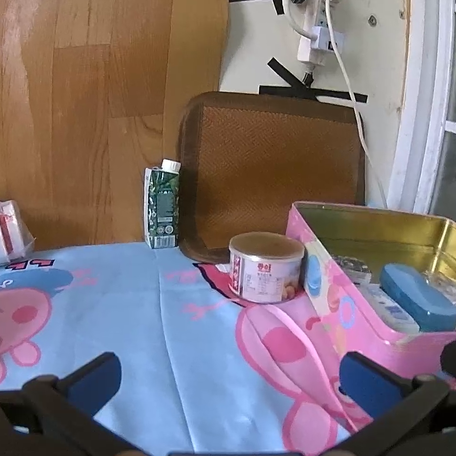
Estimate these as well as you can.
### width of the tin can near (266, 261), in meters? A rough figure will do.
Approximately 0.08 m

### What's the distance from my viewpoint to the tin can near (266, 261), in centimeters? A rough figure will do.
Approximately 36 cm

